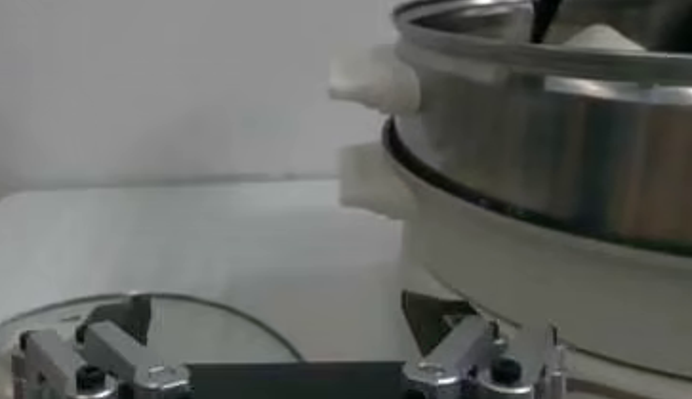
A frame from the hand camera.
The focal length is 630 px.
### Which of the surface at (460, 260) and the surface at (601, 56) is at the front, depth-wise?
The surface at (601, 56)

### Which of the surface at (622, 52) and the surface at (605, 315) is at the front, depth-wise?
The surface at (622, 52)

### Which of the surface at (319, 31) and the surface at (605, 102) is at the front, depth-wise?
The surface at (605, 102)

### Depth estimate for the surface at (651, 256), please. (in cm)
25.3 centimeters

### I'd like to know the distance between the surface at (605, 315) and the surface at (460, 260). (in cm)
6.7 centimeters

